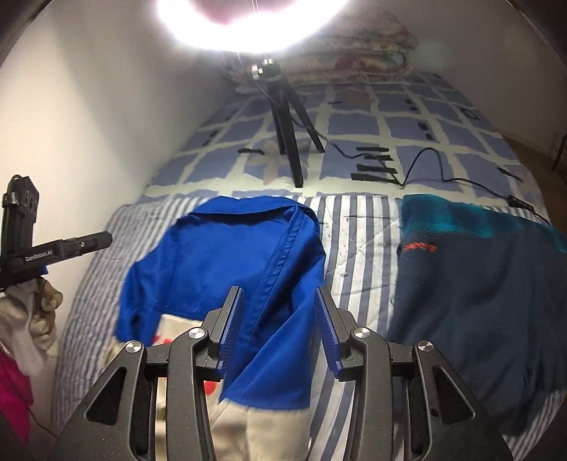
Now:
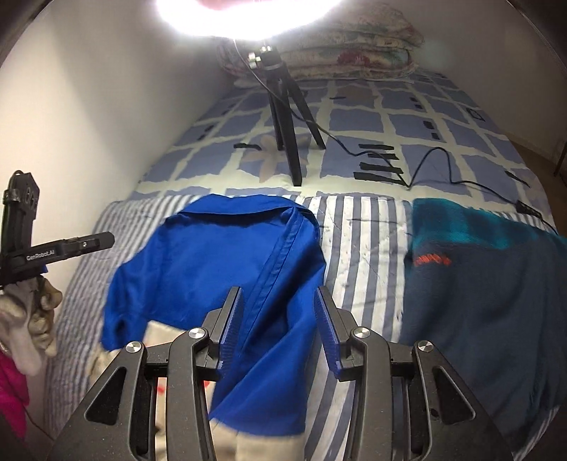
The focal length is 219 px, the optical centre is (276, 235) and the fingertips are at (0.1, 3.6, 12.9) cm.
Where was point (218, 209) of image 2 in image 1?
[226, 209]
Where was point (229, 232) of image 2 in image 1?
[237, 230]
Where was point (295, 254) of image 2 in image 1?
[297, 248]
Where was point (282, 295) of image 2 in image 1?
[286, 284]
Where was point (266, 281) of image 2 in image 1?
[272, 271]
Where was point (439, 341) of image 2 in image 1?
[428, 322]
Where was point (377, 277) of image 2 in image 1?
[373, 267]
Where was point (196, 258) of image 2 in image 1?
[207, 255]
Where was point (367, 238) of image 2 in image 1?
[363, 232]
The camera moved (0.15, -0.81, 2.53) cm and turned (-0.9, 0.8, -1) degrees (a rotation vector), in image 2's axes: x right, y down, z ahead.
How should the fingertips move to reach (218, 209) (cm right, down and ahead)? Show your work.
Match in image 1: (226, 209)
Lens distortion: small
Without the rotation = (226, 209) rotated by (0.9, -0.8, 1) degrees = (223, 205)
Parallax in x = 223 − 218 = 5 px, too small to triangulate
Depth ≈ 27.3 cm
Right of the camera ≈ -7.5 cm
Down from the camera ≈ -3.4 cm
Offset = (right, down, depth) − fingertips = (-7.5, -3.4, 27.3) − (0.1, 3.6, 12.9) = (-7.6, -7.0, 14.4) cm
If I closed now, would that point be between the fingertips? no
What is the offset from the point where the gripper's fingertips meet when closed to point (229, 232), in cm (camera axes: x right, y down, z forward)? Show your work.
Match in image 1: (237, 230)
Lens distortion: small
Without the rotation = (237, 230) rotated by (0.9, -0.8, 1) degrees = (234, 226)
Parallax in y = 226 − 232 = -6 px, too small to triangulate
Depth ≈ 26.4 cm
Right of the camera = (x − centre x) × depth ÷ focal length = (229 − 276) × 26.4 ÷ 219 = -5.7 cm
Down from the camera = (y − centre y) × depth ÷ focal length = (232 − 235) × 26.4 ÷ 219 = -0.4 cm
Offset = (right, down, depth) − fingertips = (-5.7, -0.4, 26.4) − (0.1, 3.6, 12.9) = (-5.8, -4.0, 13.5) cm
If I closed now, would that point be between the fingertips? no
